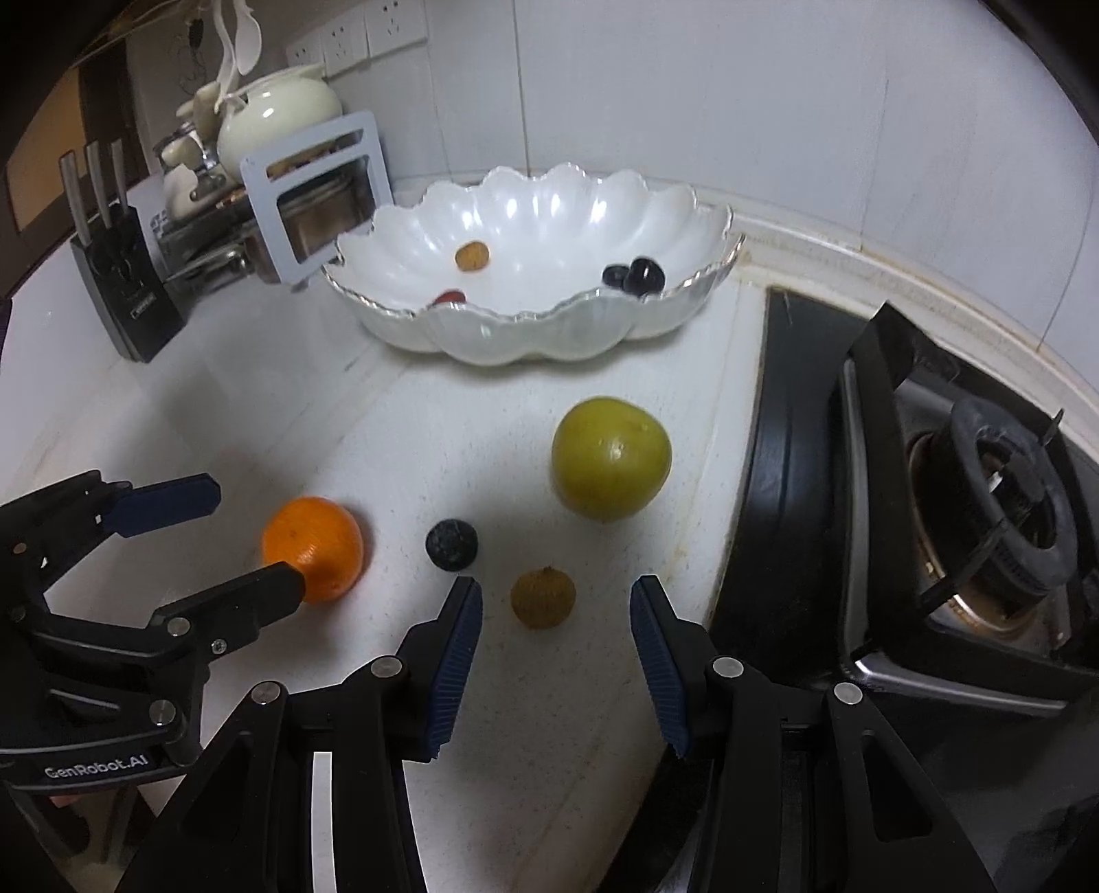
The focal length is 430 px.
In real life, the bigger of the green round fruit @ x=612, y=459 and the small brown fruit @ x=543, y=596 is the green round fruit.
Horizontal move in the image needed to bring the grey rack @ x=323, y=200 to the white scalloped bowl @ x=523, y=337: right.
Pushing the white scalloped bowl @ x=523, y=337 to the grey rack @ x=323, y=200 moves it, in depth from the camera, farther
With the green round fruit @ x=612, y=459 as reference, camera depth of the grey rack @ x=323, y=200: farther.
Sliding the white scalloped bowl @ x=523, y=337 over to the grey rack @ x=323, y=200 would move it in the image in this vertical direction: up.
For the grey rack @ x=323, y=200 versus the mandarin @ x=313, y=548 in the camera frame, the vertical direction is up.
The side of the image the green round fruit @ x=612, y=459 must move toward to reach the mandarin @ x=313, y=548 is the left.
